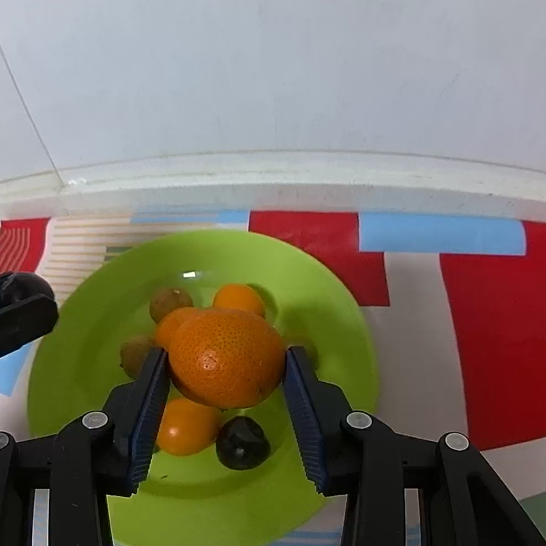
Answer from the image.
What would you say the width of the orange at (x=225, y=356) is? (Unit: m) Just the number.
0.038
Q: distance between the green plate at (x=194, y=509) and the orange at (x=225, y=356)? (Unit: m) Just the number.
0.104
Estimate the camera's range to the dark fruit at (x=241, y=446). (Unit: m) Just the number.
0.147
Which is farther from the spot the photo was taken from, the orange at (x=225, y=356) or the green plate?
green plate
